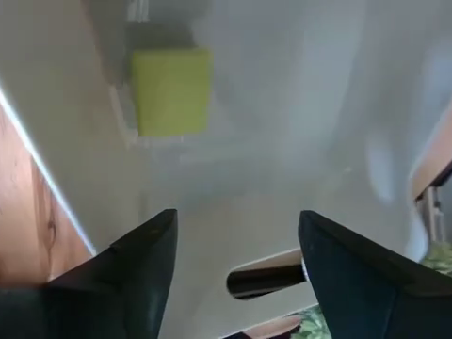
<question>Operator question: how far should I jog the arm left/right and up/down to center on the yellow-green block located at (170, 72)? Measure in millimeters.</question>
<answer>left: 29 mm, up: 51 mm</answer>
<question>What distance along the pointing axis separates the jaws from the yellow-green block located at (170, 72)? Measure in millimeters.</question>
<answer>~37 mm</answer>
